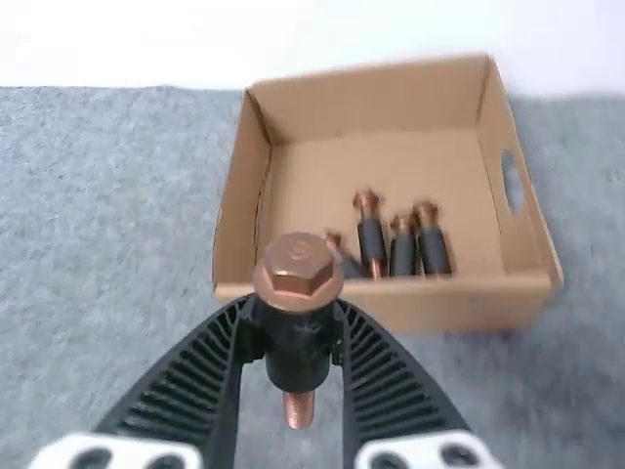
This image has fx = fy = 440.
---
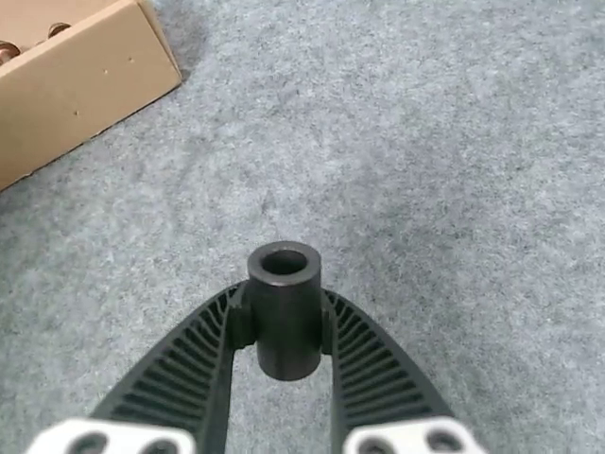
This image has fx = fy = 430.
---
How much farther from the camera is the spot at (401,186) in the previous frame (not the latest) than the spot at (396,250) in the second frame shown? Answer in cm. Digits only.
12.4
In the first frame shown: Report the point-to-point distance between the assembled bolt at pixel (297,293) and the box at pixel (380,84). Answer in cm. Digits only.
27.8
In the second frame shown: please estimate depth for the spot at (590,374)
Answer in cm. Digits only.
20.0
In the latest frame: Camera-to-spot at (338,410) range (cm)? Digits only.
8.4
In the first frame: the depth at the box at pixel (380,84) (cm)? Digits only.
34.9
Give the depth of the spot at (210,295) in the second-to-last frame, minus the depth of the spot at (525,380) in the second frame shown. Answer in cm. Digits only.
12.9
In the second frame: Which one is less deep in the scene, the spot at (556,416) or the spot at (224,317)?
spot at (224,317)
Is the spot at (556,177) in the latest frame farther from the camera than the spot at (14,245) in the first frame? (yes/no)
no
